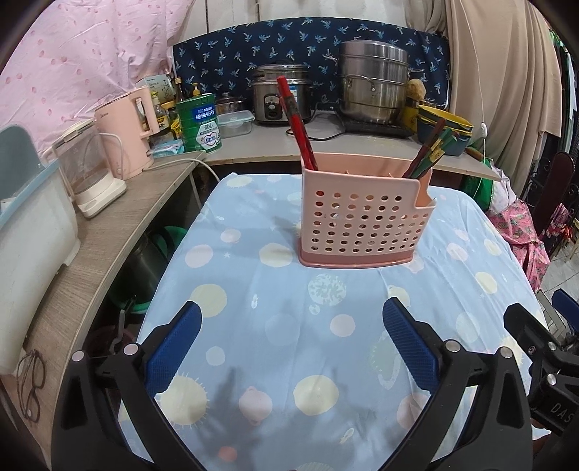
- depth offset pixel (x=472, y=266) relative to pixel (x=162, y=372): 23.1 cm
- pixel (x=309, y=355) vs pixel (x=448, y=131) farther: pixel (x=309, y=355)
- distance from camera to pixel (x=347, y=136): 70.0 cm
- distance to pixel (x=200, y=191) minus distance to pixel (x=469, y=246): 38.4 cm
- range pixel (x=472, y=266) to pixel (x=347, y=136): 58.0 cm
